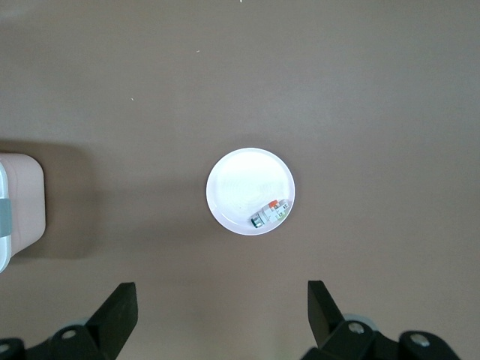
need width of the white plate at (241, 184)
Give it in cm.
18.7 cm

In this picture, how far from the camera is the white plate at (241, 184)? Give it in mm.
616 mm

